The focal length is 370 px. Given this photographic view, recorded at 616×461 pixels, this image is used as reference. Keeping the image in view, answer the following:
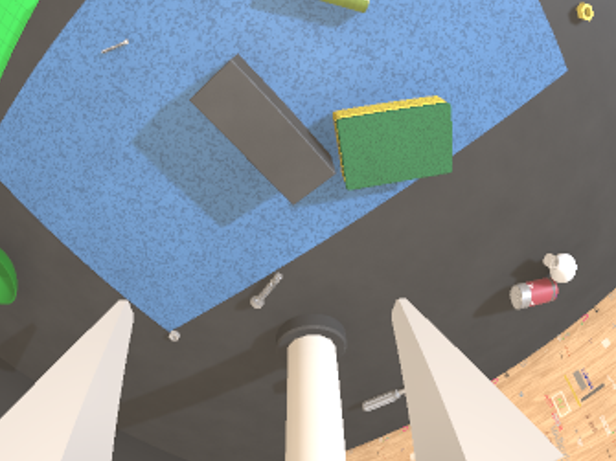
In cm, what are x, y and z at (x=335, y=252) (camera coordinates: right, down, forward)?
(3.0, 2.4, 39.4)

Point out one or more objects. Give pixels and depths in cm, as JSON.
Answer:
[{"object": "nut", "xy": [581, 11], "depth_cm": 24.9}, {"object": "bolt", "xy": [265, 292], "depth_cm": 40.7}, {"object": "block", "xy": [265, 129], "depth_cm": 27.1}, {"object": "sponge", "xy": [394, 142], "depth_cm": 29.5}, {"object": "bulb", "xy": [559, 267], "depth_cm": 39.4}]

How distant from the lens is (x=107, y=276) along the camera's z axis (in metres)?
0.40

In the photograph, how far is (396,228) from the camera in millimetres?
381

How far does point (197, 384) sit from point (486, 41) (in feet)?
1.92

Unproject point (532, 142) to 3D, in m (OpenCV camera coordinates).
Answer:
(0.239, -0.087, 0.333)

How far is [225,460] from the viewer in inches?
28.08

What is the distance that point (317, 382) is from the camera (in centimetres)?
37.5

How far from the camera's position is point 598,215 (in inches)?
15.43

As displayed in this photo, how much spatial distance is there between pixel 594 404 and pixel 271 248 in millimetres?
541

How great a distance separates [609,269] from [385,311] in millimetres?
384

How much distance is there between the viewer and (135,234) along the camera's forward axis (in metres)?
0.37

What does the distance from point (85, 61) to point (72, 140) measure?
0.08m

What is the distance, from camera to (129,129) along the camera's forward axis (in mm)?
303

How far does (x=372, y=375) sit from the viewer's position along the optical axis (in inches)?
20.75
